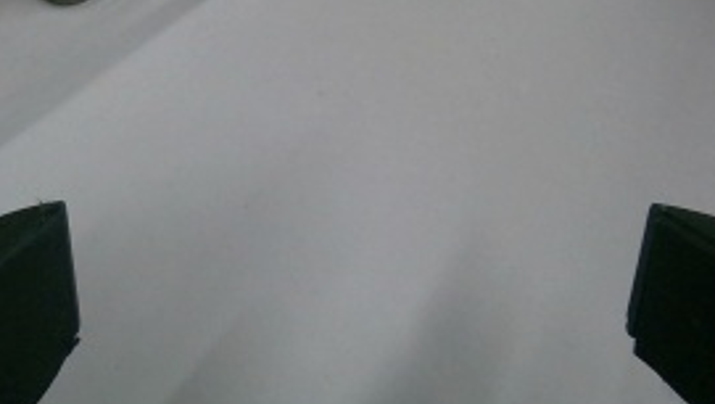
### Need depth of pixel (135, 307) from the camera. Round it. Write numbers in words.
fourteen centimetres

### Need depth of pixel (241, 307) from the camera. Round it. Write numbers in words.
fourteen centimetres

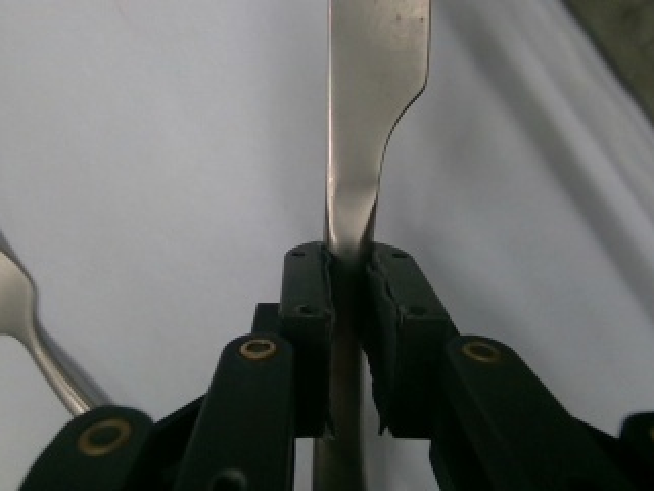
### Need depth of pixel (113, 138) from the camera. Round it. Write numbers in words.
fourteen centimetres

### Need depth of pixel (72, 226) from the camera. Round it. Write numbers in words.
fourteen centimetres

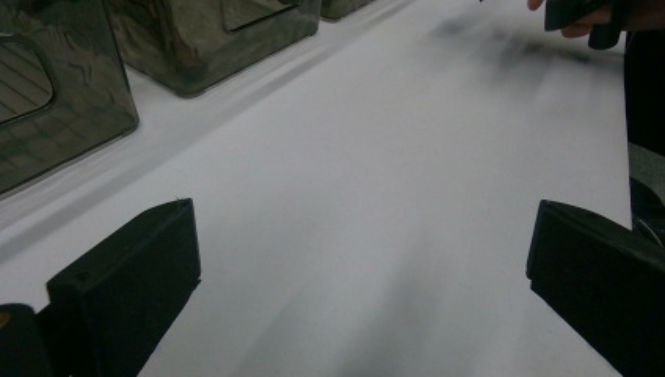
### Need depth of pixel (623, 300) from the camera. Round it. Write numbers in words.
seven centimetres

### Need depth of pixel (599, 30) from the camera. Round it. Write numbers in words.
thirty-one centimetres

